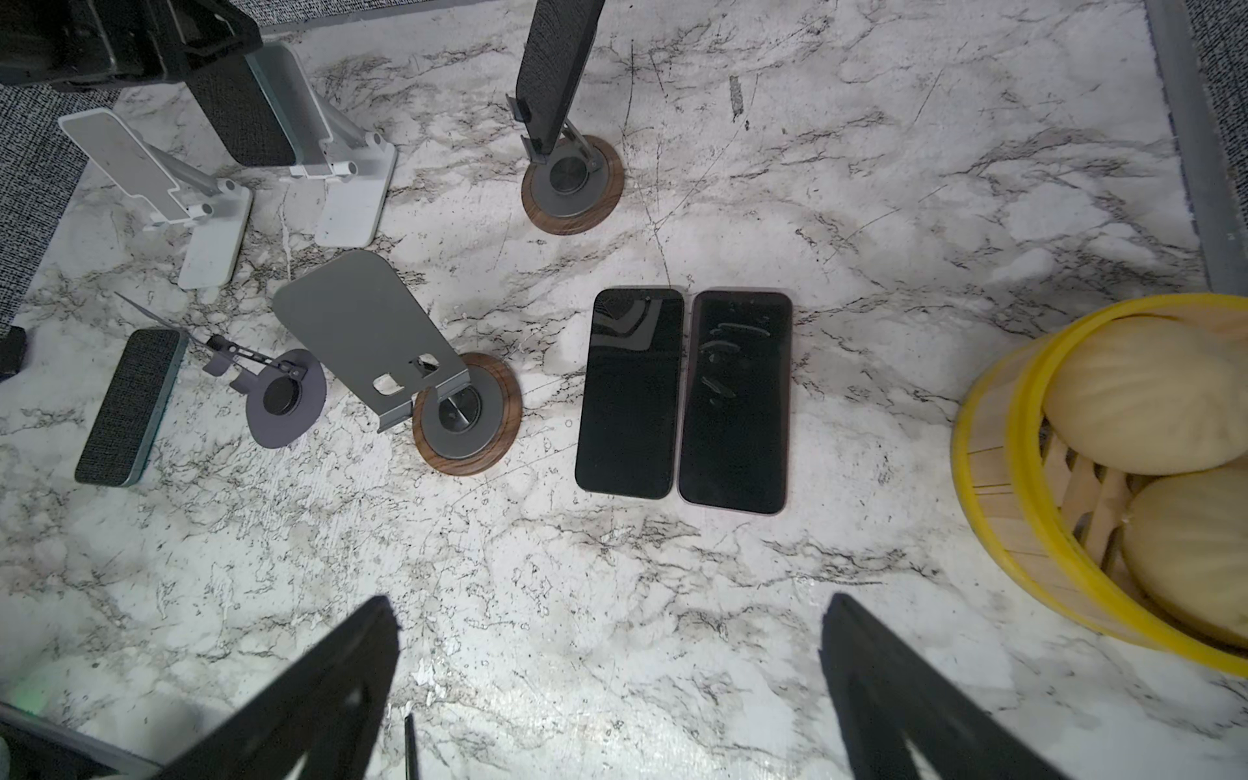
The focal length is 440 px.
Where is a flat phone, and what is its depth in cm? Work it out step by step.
Pixel: (630, 397)
Edge pixels: (623, 494), (636, 288)
Apparent size = sqrt((636 - 623)^2 + (494 - 288)^2) = 206 px
True size ≈ 14.9 cm
Distance = focal length * true size / apparent size = 440 * 14.9 / 206 = 31.8 cm
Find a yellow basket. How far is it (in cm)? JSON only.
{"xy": [963, 446], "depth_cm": 26.5}
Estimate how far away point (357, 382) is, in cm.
28.0
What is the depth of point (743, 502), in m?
0.291
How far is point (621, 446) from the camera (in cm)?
31.9
